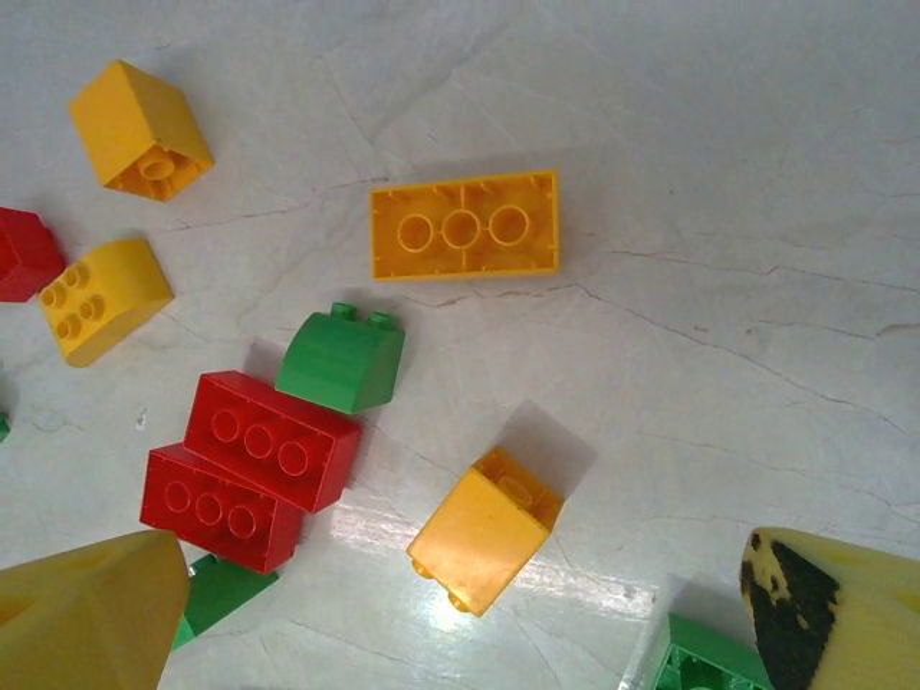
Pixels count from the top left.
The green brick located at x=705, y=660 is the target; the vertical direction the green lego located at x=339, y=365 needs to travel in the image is down.
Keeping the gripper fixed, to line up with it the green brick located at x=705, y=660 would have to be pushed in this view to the left.
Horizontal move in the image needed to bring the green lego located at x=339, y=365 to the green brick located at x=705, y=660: right.
